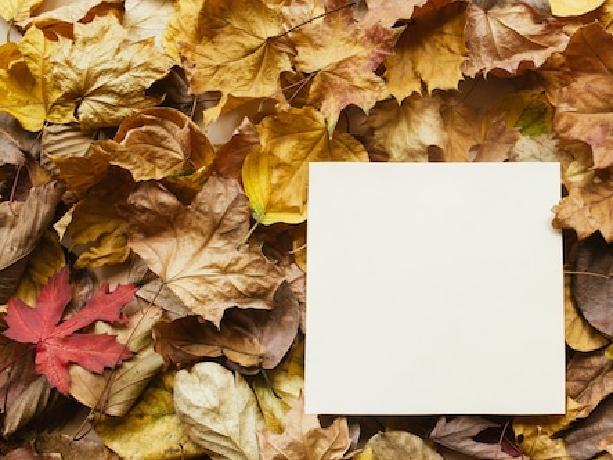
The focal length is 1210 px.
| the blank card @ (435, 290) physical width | 149 millimetres |
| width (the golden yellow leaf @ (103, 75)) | 70 millimetres |
